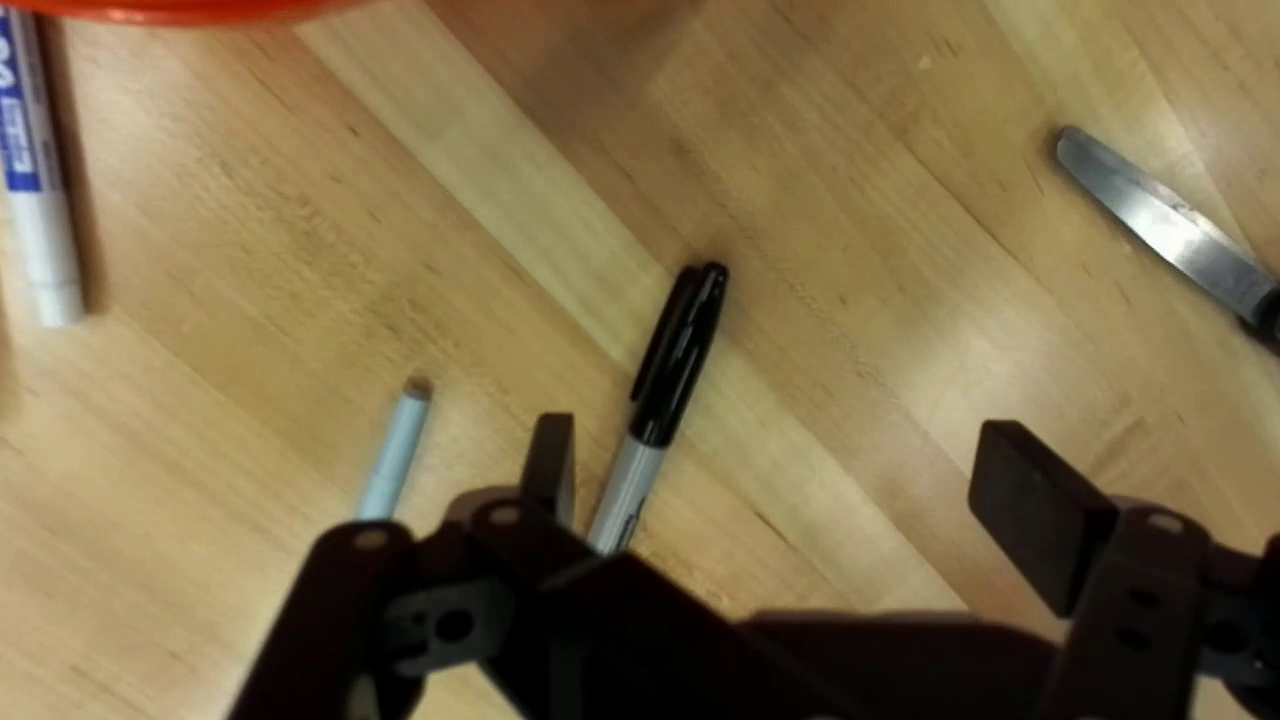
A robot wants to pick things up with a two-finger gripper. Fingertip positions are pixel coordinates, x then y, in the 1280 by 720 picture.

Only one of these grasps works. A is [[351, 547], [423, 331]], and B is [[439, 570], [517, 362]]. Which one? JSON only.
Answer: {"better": "A", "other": "misses"}

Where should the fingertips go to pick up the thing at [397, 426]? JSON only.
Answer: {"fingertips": [[342, 427], [456, 465]]}

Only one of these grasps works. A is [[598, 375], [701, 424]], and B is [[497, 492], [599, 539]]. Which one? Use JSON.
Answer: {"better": "A", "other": "slips"}

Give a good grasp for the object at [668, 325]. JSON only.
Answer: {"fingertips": [[591, 375], [718, 412]]}

